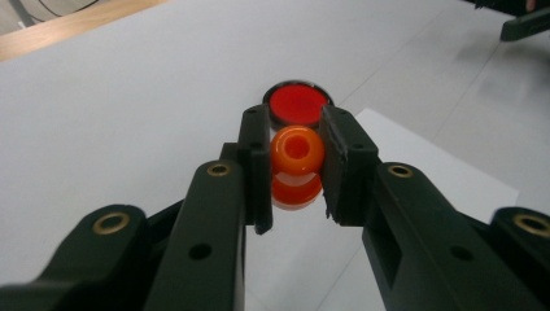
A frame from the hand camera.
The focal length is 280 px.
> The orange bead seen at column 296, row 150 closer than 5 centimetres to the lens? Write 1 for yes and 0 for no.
0
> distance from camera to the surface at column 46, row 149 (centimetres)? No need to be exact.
Estimated at 23 centimetres.
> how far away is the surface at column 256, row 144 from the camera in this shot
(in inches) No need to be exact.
Maybe 3 inches.
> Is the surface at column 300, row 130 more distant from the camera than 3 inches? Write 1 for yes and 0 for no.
1
